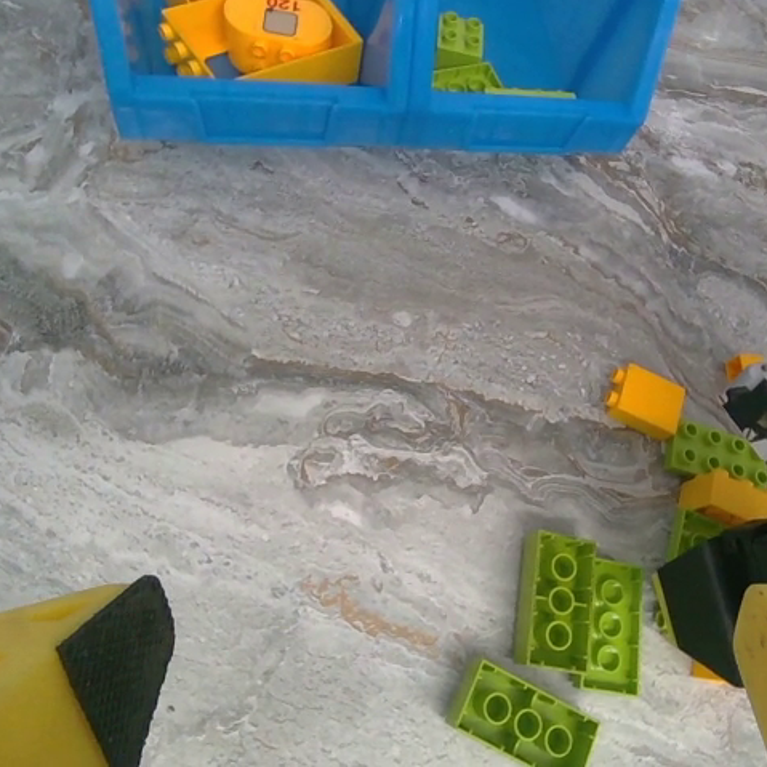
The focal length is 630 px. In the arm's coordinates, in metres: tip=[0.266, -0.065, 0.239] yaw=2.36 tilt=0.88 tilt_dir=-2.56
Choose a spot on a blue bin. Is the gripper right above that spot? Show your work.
Blue bin: at (527, 119)
Spot straight below the gripper: (333, 641)
Offset right in the picture ≈ 0.091 m
Offset up in the picture ≈ 0.286 m
Picture right, in the arm's axes = (cos(yaw), sin(yaw)) = (cos(2.36), sin(2.36)) = (-0.710, 0.704)
Picture up, in the arm's axes = (-sin(yaw), cos(yaw)) = (-0.704, -0.710)
Move = offset right × picture right + offset up × picture up = 0.091 × (-0.710, 0.704) + 0.286 × (-0.704, -0.710) = (-0.266, -0.139) m
Target = tip + move = (0.266, -0.065) + (-0.266, -0.139) = (0.000, -0.204) m
Distance to move = √((-0.266)² + (-0.139)²) = 0.300 m
Lined up (within 0.02 m)? 0.300 ≥ 0.02, so no
